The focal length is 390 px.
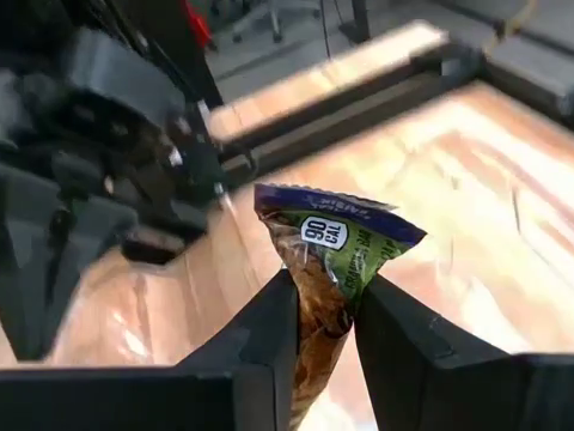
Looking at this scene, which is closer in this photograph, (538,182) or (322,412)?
(322,412)

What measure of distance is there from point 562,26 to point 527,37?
181 mm

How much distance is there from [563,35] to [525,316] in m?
2.367

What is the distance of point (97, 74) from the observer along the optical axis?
179mm

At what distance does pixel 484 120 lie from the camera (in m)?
0.390

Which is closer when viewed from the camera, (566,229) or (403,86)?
(566,229)

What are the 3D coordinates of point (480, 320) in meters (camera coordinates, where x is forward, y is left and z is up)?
(0.257, -0.130, -0.070)

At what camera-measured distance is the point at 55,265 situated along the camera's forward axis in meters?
0.189

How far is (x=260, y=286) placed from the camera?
0.327m

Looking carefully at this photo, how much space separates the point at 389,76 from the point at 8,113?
1.325 ft

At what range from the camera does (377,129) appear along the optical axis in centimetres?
43.3

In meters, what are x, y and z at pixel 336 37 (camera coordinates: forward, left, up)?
(2.516, -0.326, 1.163)

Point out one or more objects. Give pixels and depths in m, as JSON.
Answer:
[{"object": "wrapper", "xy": [316, 298], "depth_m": 0.093}]

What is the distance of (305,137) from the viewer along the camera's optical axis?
440mm

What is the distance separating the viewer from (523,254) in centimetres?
28.0

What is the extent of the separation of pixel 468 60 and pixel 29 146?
1.446 feet

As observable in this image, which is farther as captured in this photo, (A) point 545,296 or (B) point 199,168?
(B) point 199,168

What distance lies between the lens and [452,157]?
0.368 m
